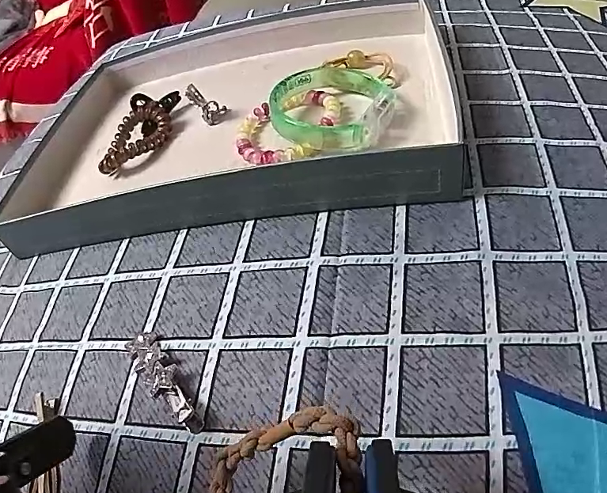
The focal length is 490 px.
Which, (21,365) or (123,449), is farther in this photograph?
(21,365)

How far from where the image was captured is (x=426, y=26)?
1.124 feet

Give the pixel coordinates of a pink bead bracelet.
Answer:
(271, 142)

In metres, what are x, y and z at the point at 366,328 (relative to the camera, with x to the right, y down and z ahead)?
(0.025, 0.033, 0.195)

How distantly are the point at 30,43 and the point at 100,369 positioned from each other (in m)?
1.254

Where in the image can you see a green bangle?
[331,111]

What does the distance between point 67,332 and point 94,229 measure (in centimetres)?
6.4

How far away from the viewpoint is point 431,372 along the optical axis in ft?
0.577

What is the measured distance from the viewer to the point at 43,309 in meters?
0.257

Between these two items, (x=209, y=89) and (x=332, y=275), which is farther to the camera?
(x=209, y=89)

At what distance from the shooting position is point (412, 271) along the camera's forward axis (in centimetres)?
21.0

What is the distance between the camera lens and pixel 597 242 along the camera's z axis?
19.7cm

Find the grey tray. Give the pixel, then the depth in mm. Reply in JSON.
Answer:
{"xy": [232, 198], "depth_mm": 245}

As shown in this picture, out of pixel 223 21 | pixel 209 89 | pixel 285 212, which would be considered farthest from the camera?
pixel 223 21

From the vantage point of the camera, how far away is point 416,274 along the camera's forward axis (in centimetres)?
20.8

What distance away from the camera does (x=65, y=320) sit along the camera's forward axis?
245mm

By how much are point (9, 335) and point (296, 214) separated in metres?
0.186

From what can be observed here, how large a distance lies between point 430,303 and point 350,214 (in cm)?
6.6

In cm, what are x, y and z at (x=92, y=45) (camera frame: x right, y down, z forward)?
(-42.9, -42.5, 87.3)

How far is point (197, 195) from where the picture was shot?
0.802 ft
